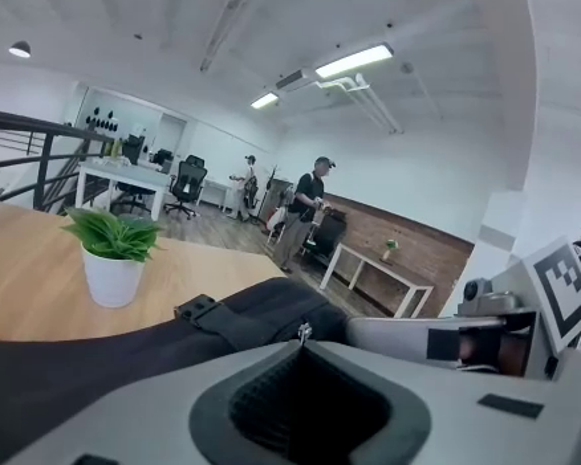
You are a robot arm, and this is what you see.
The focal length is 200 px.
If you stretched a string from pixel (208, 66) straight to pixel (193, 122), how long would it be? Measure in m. 1.47 meters
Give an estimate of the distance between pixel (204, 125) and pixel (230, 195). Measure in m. 2.04 meters
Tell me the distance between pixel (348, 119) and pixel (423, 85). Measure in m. 2.10 meters
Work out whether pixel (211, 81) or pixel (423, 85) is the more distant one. pixel (211, 81)
